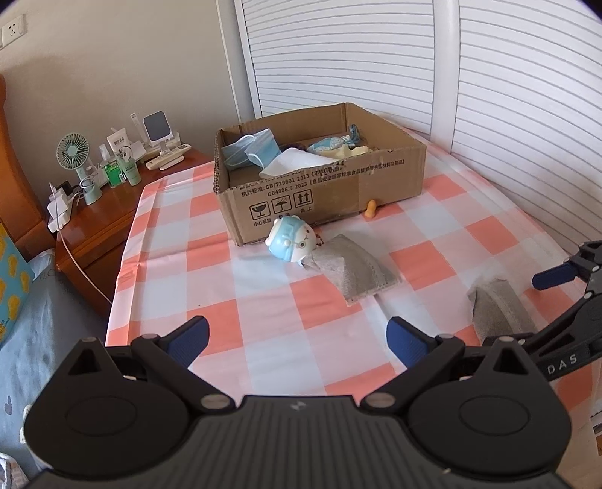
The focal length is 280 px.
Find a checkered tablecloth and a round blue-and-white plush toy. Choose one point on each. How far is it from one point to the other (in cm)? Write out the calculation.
Checkered tablecloth: pixel (233, 297), depth ≈ 27.4 cm
Round blue-and-white plush toy: pixel (292, 241), depth ≈ 26.9 cm
Gap in the image plane ≈ 8.1 cm
Depth gap = 27.4 - 26.9 = 0.5 cm
Distance = sqrt(gap in the image plane^2 + depth gap^2) = sqrt(8.1^2 + 0.5^2) = 8.1 cm
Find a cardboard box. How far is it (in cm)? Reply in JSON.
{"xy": [331, 192], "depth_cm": 30.5}
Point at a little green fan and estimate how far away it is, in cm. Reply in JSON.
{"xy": [73, 152], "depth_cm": 53.8}
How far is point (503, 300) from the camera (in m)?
0.208
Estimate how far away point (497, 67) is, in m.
0.297
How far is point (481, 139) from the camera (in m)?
0.405
